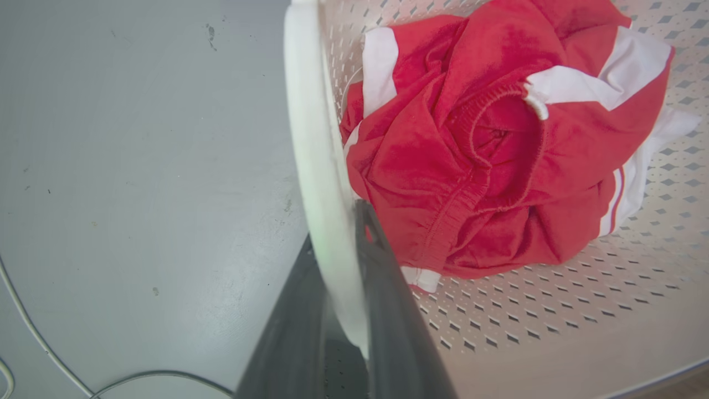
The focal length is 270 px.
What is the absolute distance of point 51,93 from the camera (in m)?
0.387
